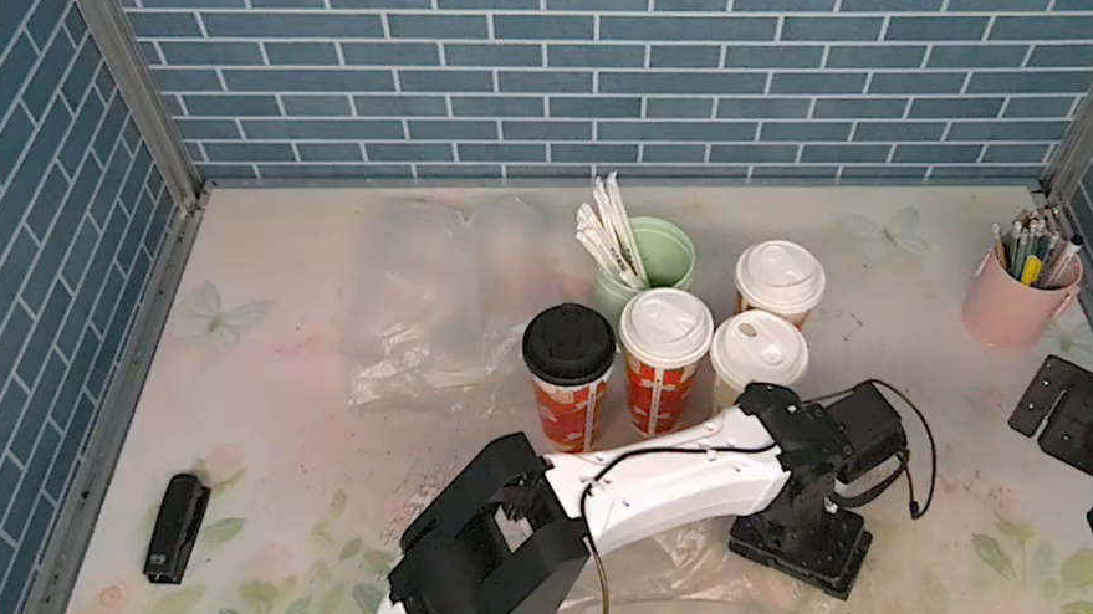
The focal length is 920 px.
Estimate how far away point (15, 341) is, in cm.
90.2
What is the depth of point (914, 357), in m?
1.061
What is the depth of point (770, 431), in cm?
64.9
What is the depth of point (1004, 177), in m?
1.277
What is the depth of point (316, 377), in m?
1.033
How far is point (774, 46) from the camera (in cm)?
110.2
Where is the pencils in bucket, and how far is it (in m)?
(1042, 249), 0.965 m
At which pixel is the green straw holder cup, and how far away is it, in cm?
(665, 247), 100.5 cm
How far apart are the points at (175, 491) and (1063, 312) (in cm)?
95.9
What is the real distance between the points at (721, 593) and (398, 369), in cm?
41.9
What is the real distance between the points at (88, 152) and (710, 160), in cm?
76.5
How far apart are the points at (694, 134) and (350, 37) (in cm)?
45.3
